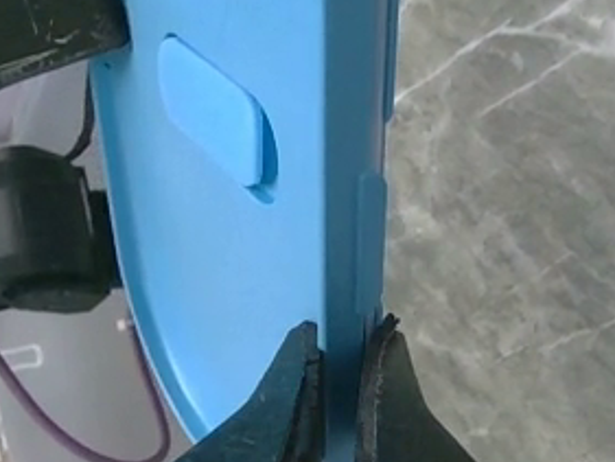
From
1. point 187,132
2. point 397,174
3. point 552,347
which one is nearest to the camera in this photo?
point 187,132

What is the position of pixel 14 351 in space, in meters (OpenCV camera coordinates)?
(-0.286, 0.118, 0.867)

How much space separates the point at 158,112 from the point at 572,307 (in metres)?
0.216

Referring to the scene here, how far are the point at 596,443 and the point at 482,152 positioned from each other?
13.1cm

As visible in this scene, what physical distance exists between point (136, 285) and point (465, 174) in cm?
20.2

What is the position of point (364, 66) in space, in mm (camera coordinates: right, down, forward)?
(7, -20, 106)

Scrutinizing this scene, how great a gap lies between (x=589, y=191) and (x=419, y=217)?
3.83 inches

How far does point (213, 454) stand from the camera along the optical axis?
0.303 feet

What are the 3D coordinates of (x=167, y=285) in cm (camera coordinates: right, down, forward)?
(-3.3, 1.3, 20.8)

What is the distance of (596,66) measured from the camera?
0.325 metres

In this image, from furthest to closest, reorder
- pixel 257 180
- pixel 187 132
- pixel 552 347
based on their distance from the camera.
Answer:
pixel 552 347 → pixel 187 132 → pixel 257 180

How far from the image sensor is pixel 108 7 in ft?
0.587

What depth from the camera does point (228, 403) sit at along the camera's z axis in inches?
7.68

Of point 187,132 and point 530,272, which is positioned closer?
point 187,132

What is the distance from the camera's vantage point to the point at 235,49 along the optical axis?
0.456 feet

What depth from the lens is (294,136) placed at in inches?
5.08

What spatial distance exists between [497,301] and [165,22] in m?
0.244

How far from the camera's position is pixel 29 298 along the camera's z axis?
48.3cm

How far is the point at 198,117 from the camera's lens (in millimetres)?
160

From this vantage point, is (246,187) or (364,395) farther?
(246,187)

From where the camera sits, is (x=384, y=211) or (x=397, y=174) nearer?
(x=384, y=211)

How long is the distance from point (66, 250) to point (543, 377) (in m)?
0.266

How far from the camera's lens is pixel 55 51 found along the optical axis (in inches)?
7.23
